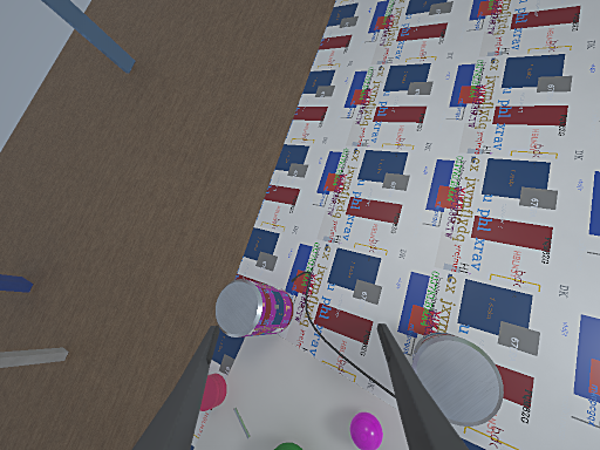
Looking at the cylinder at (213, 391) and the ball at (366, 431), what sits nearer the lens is the ball.
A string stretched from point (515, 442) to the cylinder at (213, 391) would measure 39.0 cm.
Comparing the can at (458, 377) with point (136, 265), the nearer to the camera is the can at (458, 377).
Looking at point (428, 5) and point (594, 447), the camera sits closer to point (594, 447).
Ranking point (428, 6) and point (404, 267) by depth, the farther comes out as point (428, 6).
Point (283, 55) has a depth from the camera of 179.3 cm.
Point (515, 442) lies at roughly 29.8 cm from the camera.
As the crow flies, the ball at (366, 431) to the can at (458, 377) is 14.3 cm.
